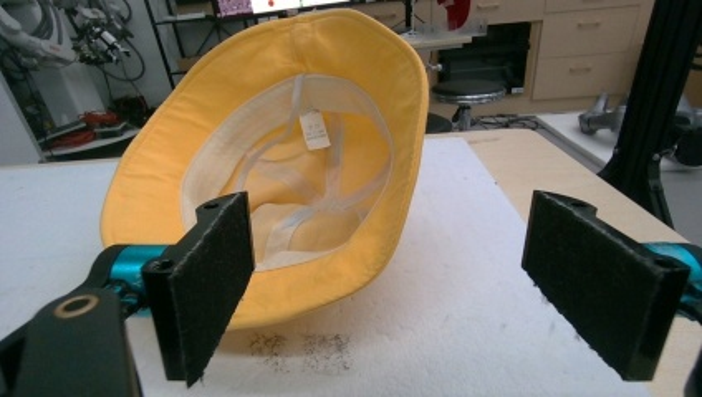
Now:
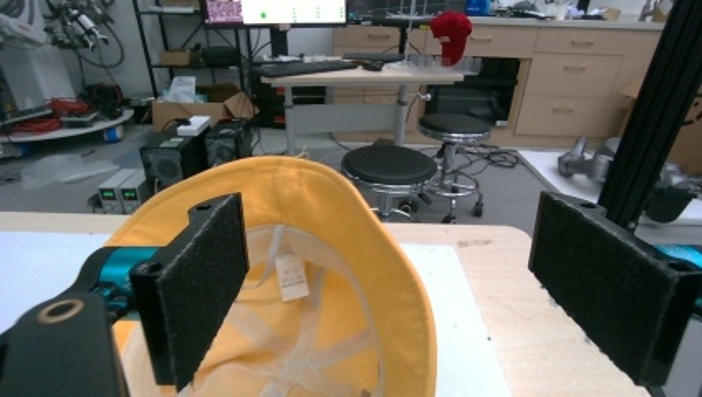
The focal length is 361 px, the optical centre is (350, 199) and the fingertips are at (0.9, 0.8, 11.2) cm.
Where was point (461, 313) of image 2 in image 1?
[470, 171]
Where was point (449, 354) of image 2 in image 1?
[460, 192]
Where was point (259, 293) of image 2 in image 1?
[287, 152]
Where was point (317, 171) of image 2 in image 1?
[328, 16]
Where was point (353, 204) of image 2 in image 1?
[366, 29]
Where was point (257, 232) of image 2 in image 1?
[281, 87]
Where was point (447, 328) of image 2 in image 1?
[458, 180]
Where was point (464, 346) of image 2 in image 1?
[474, 188]
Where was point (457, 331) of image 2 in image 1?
[467, 181]
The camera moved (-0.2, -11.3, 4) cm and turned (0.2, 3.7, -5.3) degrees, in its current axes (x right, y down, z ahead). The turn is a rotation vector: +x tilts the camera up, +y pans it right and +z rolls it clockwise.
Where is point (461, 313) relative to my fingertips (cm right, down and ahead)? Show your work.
In image 1: (470, 171)
Lens distortion: small
Without the rotation = (470, 171) rotated by (-0.2, -3.7, 5.3) degrees = (447, 183)
Parallax in y = 183 - 313 = -130 px
Pixels from centre = 183 - 199 = -16 px
Depth = (focal length * move down - pixels from centre * move ahead) / parallax = (361 * (-11.3) - (-16) * 4) / (-130) = (-4079.3 - (-64)) / (-130) = -4015.3 / (-130) = 30.9 cm
Right of the camera = (x - centre x) * depth / focal length = (461 - 350) * 30.9 / 361 = 9.5 cm
Down from the camera = (y - centre y) * depth / focal length = (313 - 199) * 30.9 / 361 = 9.8 cm
From the fingertips = (right, down, depth) - fingertips = (9.5, 9.8, 30.9) - (0.9, 0.8, 11.2) = (8.6, 9.0, 19.7) cm
Is that point where the fingertips would close? no
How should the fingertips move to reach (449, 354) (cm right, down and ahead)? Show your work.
In image 1: (460, 192)
Lens distortion: small
Without the rotation = (460, 192) rotated by (-0.2, -3.7, 5.3) degrees = (435, 202)
Parallax in y = 202 - 354 = -152 px
Pixels from centre = 202 - 199 = 3 px
Depth = (focal length * move down - pixels from centre * move ahead) / parallax = (361 * (-11.3) - 3 * 4) / (-152) = (-4079.3 - 12) / (-152) = -4091.3 / (-152) = 26.9 cm
Right of the camera ~ 7.5 cm
Down from the camera ~ 11.7 cm
From the fingertips = (right, down, depth) - fingertips = (7.5, 11.7, 26.9) - (0.9, 0.8, 11.2) = (6.6, 10.9, 15.7) cm
Is that point where the fingertips would close? no
